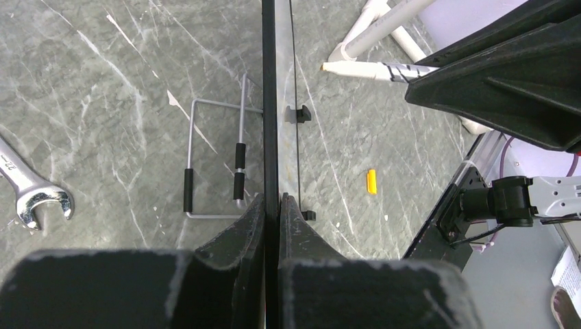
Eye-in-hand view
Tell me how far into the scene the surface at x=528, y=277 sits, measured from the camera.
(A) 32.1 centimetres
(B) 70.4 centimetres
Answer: B
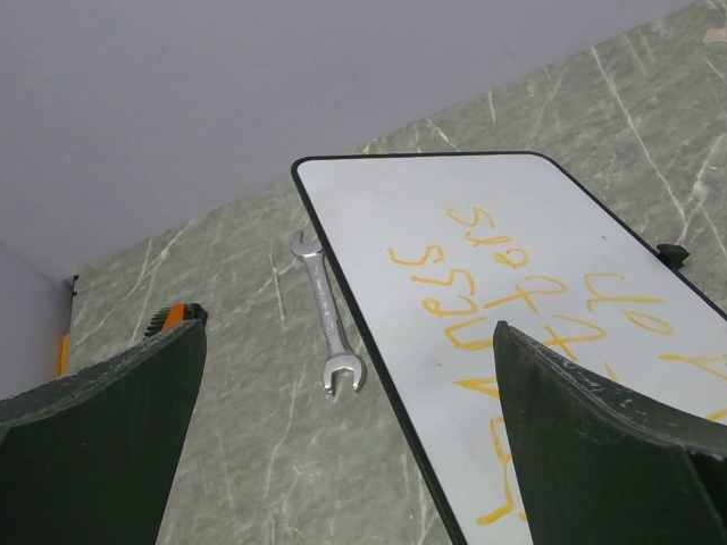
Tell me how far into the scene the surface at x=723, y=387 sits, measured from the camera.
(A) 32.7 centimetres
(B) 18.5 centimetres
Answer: A
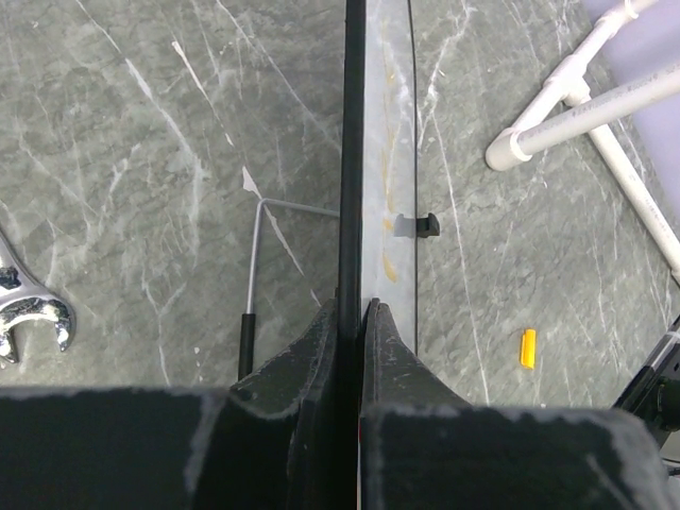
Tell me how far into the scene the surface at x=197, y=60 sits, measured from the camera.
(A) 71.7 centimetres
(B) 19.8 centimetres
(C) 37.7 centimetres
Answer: C
